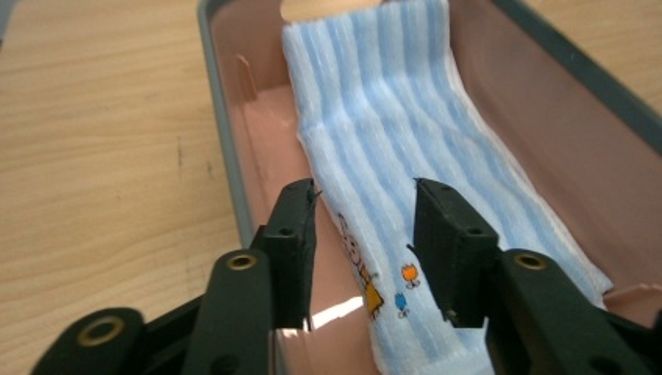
What is the depth value of the point at (586, 207)? Roughly is fine. ~8in.
Tell me the distance from the camera to the point at (53, 100). Roughly is fine. ~11in.
Judging from the image, how far is the point at (69, 150) from the point at (47, 17)? Roughly is fine. ~8in.
